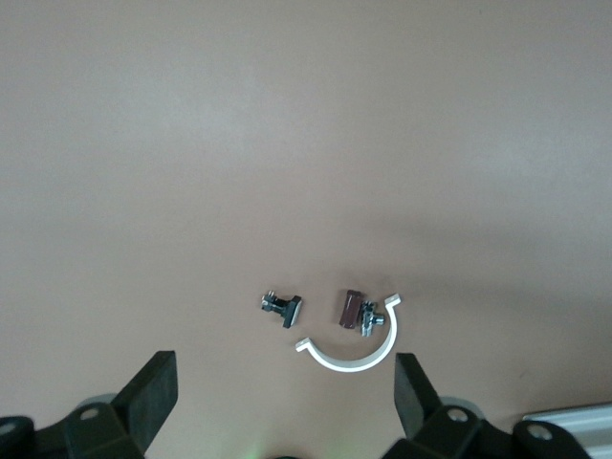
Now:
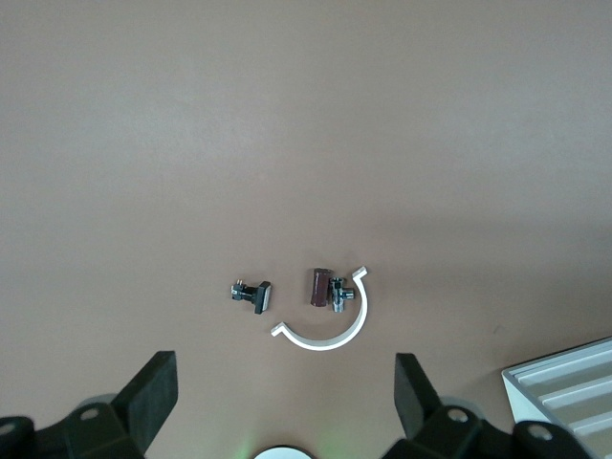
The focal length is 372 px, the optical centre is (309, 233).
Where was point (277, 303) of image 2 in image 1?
[306, 319]
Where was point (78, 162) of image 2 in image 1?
[127, 155]
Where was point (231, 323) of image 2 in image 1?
[257, 333]
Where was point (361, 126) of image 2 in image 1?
[415, 153]
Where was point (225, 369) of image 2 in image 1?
[245, 377]
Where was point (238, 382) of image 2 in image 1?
[256, 391]
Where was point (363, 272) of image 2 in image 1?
[397, 300]
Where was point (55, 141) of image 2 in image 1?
[107, 132]
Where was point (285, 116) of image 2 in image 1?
[339, 134]
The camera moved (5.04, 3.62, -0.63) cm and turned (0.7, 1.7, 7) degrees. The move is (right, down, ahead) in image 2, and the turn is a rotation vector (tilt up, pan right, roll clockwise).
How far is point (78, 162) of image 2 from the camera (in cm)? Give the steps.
In image 1: (127, 155)
Lens distortion: small
With the camera's turn undone = (127, 155) rotated by (-0.7, -1.7, -7) degrees = (106, 182)
Disparity in x = 106 - 78 = 28 px
Pixels from centre = 106 - 309 = -203 px
Depth = (focal length * move right - pixels from centre * move ahead) / disparity = (372 * 5.04 - (-203) * (-0.63)) / 28 = (1874.88 - 127.89) / 28 = 1746.99 / 28 = 62.4 cm
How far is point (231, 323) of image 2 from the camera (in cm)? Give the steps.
In image 1: (257, 333)
Lens distortion: small
With the camera's turn undone = (257, 333) rotated by (-0.7, -1.7, -7) degrees = (259, 345)
Disparity in x = 259 - 231 = 28 px
Pixels from centre = 259 - 309 = -50 px
Depth = (focal length * move right - pixels from centre * move ahead) / disparity = (372 * 5.04 - (-50) * (-0.63)) / 28 = (1874.88 - 31.5) / 28 = 1843.38 / 28 = 65.8 cm
